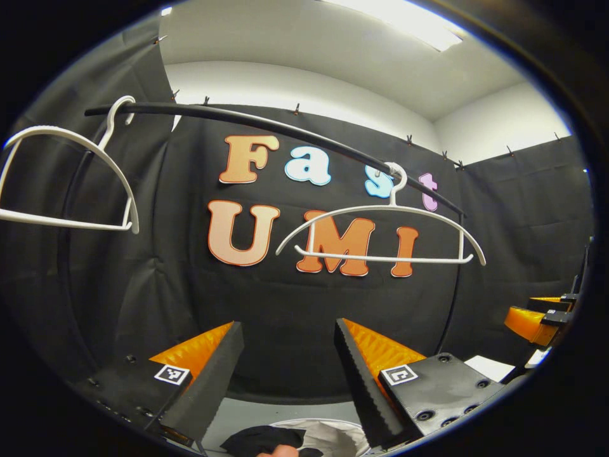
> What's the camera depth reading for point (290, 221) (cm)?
The camera is 93.5 cm from point (290, 221).
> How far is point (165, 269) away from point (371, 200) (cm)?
Around 111.3 cm.
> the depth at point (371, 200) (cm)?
It's 102.6 cm away.
